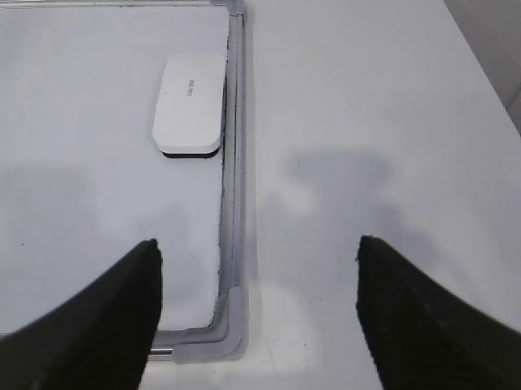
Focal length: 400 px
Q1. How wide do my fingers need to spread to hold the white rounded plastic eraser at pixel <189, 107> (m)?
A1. 0.061 metres.

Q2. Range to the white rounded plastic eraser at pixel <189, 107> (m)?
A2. 0.370 metres.

